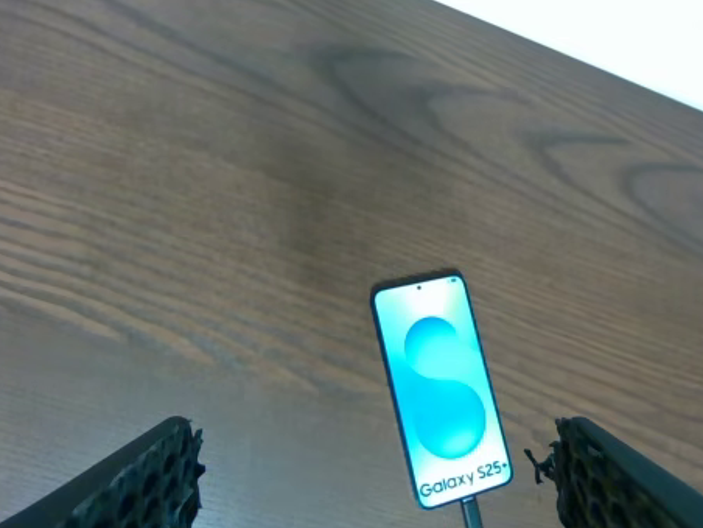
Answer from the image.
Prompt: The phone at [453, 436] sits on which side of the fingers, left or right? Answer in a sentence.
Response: Relative to the gripper, the phone at [453, 436] is on the right.

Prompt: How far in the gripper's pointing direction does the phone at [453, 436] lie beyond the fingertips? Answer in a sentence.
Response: The along-axis distance from the fingertips to the phone at [453, 436] works out to 0.200 metres.

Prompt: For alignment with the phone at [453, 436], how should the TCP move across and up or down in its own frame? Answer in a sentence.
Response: It's 0.057 metres to the right and 0.193 metres down in the gripper's frame.

